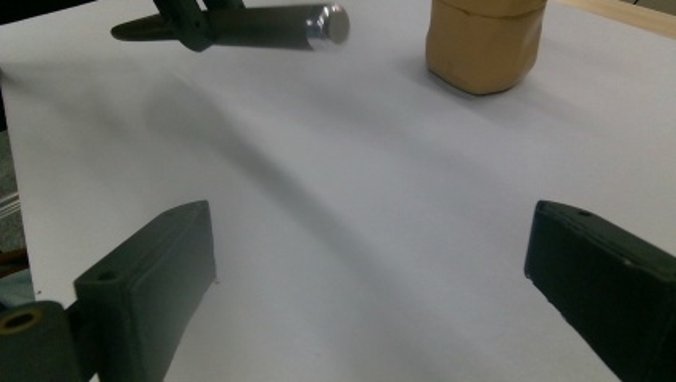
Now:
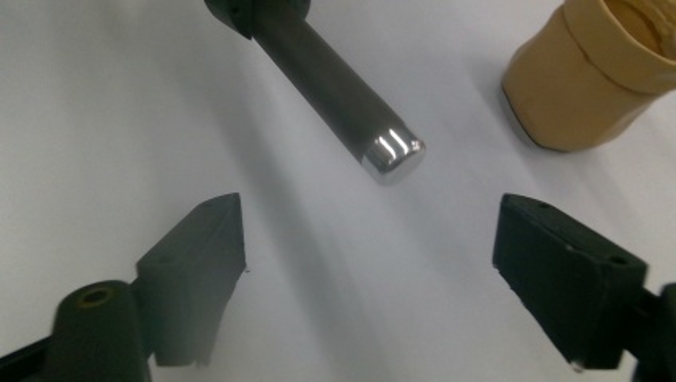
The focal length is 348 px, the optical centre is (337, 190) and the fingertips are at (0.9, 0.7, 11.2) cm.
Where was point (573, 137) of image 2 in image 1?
[499, 74]
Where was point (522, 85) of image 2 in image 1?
[439, 57]
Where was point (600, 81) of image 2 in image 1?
[486, 23]
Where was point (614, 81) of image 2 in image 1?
[496, 17]
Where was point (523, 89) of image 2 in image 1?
[442, 60]
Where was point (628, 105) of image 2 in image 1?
[522, 29]
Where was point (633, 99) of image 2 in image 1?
[522, 22]
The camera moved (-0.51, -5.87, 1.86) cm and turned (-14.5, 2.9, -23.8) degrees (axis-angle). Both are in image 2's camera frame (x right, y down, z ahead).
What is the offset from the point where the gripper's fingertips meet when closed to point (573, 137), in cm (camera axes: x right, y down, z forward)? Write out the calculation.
Same point in image 1: (499, 74)
Lens distortion: small
With the camera's turn undone = (499, 74) rotated by (14.5, -2.9, 23.8) degrees = (546, 54)
Parallax in y = 54 − 137 = -83 px
Pixels from centre = 54 − 190 = -136 px
Depth = (focal length × move down − pixels from centre × move ahead) / parallax = (348 × (-5.87) − (-136) × 1.86) / (-83) = (-2042.76 − (-252.96)) / (-83) = -1789.8 / (-83) = 21.6 cm
Right of the camera ≈ 14.8 cm
Down from the camera ≈ -3.3 cm
Offset = (right, down, depth) − fingertips = (14.8, -3.3, 21.6) − (0.9, 0.7, 11.2) = (13.9, -4.0, 10.4) cm
Between the fingers? no
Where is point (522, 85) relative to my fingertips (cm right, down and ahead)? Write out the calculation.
Same point in image 1: (439, 57)
Lens distortion: small
With the camera's turn undone = (439, 57) rotated by (14.5, -2.9, 23.8) degrees = (500, 7)
Parallax in y = 7 − 85 = -78 px
Pixels from centre = 7 − 190 = -183 px
Depth = (focal length × move down − pixels from centre × move ahead) / parallax = (348 × (-5.87) − (-183) × 1.86) / (-78) = (-2042.76 − (-340.38)) / (-78) = -1702.38 / (-78) = 21.8 cm
Right of the camera ≈ 11.7 cm
Down from the camera ≈ -6.7 cm
Offset = (right, down, depth) − fingertips = (11.7, -6.7, 21.8) − (0.9, 0.7, 11.2) = (10.8, -7.4, 10.6) cm
Between the fingers? no
